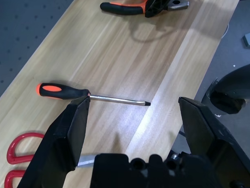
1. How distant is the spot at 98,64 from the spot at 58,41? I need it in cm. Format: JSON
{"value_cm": 9.7}
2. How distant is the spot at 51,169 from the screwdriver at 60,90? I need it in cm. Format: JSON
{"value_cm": 19.2}
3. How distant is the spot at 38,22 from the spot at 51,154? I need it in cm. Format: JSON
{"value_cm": 28.2}
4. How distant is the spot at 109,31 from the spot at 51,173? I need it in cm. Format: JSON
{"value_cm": 26.4}
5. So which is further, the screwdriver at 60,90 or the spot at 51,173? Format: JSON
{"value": "screwdriver at 60,90"}
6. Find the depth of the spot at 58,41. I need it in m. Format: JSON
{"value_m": 0.297}
